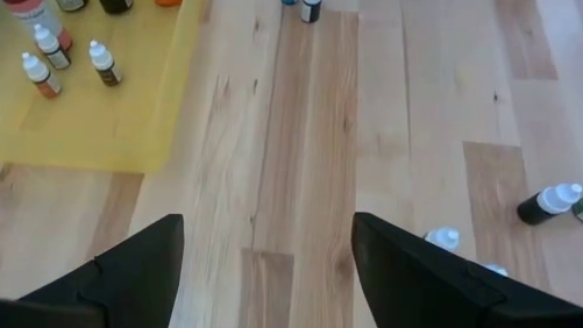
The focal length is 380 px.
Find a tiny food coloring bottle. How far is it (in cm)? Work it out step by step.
Location: (100, 56)
Opposite edges: (93, 41), (115, 85)
Apparent size = √((115 − 93)² + (85 − 41)²) = 49 px
True size ≈ 4.5 cm
Distance = focal length × true size ÷ apparent size = 380 × 4.5 ÷ 49 = 34.9 cm
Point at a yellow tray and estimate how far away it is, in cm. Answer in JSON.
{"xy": [102, 127], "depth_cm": 34.4}
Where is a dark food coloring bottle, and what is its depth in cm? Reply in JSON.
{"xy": [553, 201], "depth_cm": 25.5}
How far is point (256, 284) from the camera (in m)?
0.273
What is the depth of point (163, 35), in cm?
39.2
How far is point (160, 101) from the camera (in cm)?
28.8
